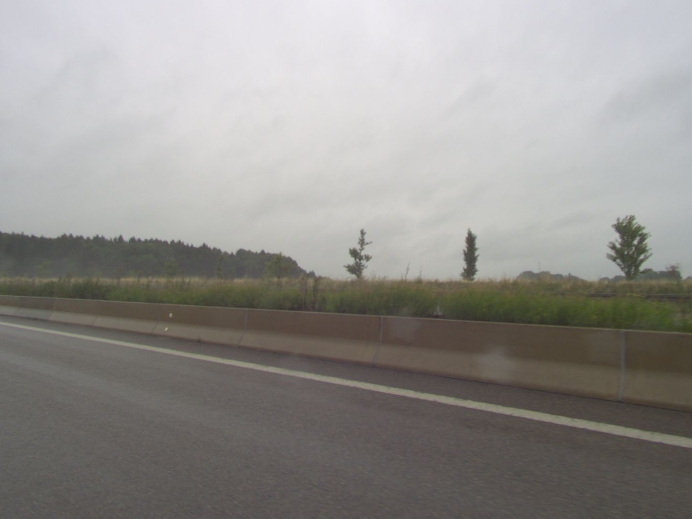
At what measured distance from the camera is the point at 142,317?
13.0 metres

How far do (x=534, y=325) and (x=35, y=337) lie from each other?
12.5 meters

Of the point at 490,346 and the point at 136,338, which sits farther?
the point at 136,338

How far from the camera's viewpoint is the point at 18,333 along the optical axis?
1355 cm

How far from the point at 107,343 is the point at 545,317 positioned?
9.63 meters

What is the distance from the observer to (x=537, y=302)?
22.6ft

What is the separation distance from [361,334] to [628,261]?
25.5 meters

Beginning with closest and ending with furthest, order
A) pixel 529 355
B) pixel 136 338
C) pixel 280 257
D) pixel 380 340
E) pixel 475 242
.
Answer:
pixel 529 355
pixel 380 340
pixel 136 338
pixel 475 242
pixel 280 257

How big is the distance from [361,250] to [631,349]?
3570 centimetres

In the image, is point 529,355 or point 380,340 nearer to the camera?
point 529,355

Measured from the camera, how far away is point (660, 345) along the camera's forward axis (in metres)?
5.61

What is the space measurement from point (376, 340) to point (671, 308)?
13.5 feet

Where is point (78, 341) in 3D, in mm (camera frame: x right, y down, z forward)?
(-6422, 1920, 11771)

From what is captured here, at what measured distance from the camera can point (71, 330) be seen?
1483 centimetres

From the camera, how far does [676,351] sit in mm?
5509

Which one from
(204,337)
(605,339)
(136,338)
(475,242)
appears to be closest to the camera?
(605,339)

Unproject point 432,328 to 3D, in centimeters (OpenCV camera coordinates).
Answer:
(130, 101, 746)

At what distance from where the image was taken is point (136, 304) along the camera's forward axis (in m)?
13.4

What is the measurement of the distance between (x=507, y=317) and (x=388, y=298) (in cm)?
225

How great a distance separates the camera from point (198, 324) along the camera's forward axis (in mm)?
11351

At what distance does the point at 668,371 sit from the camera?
5501 millimetres

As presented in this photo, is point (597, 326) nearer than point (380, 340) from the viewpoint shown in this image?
Yes

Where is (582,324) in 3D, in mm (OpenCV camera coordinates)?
(2994, 804, 6309)
